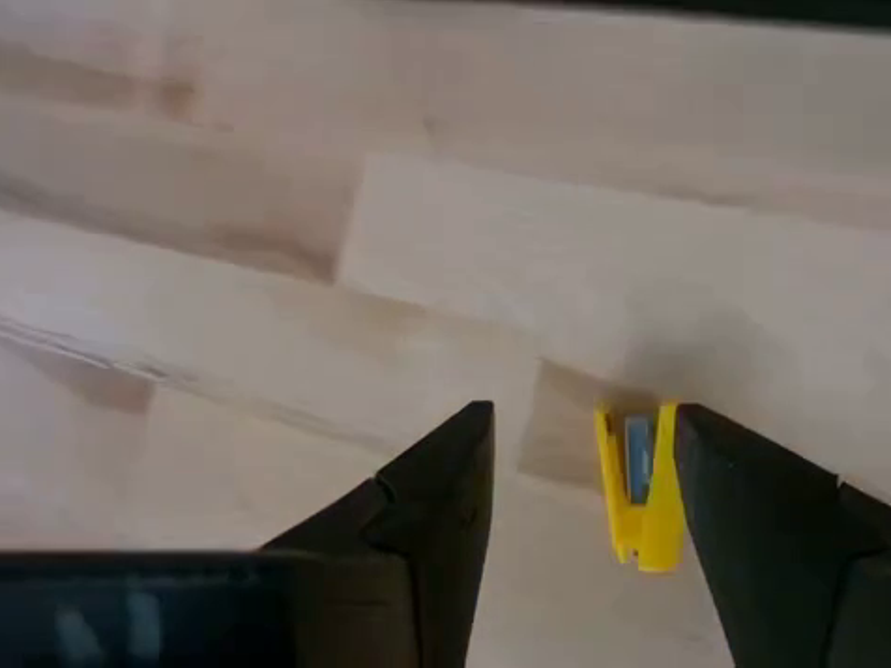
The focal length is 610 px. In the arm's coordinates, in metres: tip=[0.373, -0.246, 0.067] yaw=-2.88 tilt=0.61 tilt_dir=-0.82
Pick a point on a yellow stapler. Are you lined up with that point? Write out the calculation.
Yellow stapler: pixel (641, 485)
Going straight down, the gripper lands at: (634, 444)
Gap right in the picture ≈ 0.002 m
Gap up in the picture ≈ -0.010 m
Picture right, in the arm's axes = (cos(yaw), sin(yaw)) = (cos(-2.88), sin(-2.88)) = (-0.966, -0.259)
Picture up, in the arm's axes = (-sin(yaw), cos(yaw)) = (0.259, -0.966)
Move = gap right × picture right + gap up × picture up = 0.002 × (-0.966, -0.259) + (-0.010) × (0.259, -0.966) = (-0.005, 0.009) m
Goal = tip + move = (0.373, -0.246) + (-0.005, 0.009) = (0.368, -0.237) m
Length of the move = √((-0.005)² + 0.009²) = 0.010 m
Lined up (within 0.02 m)? 0.010 < 0.02, so yes
